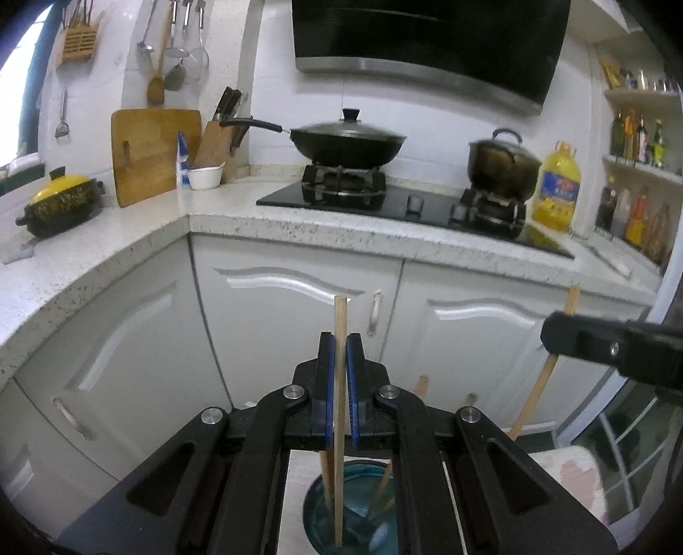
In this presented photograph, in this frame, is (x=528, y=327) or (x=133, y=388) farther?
(x=528, y=327)

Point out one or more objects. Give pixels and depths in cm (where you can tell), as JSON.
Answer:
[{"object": "wok", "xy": [348, 143], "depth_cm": 55.5}, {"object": "speckled counter", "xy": [299, 222], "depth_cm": 43.5}, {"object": "blue glass cup", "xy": [316, 521]}, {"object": "patterned cloth", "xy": [572, 474]}, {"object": "wooden chopstick", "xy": [340, 410]}]

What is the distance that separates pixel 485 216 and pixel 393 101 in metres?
0.532

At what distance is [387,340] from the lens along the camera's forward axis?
1.823 feet

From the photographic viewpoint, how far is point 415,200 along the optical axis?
1.664 ft

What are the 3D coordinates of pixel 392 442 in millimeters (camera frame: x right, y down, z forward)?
(16, 48, 66)

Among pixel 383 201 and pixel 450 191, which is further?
pixel 450 191

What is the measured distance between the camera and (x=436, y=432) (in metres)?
0.063

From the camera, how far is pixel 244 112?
0.797 metres

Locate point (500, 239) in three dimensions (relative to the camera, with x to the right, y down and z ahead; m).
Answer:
(0.340, -0.083, 0.469)

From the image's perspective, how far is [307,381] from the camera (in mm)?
87

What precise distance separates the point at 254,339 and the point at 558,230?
1.130 m

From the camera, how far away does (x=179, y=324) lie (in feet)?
1.675

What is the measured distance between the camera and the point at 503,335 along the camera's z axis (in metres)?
0.508

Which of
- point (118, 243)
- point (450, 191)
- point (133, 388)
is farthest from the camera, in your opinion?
point (450, 191)

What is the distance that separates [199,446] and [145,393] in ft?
1.718

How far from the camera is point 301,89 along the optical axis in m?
0.792

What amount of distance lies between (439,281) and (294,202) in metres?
0.328
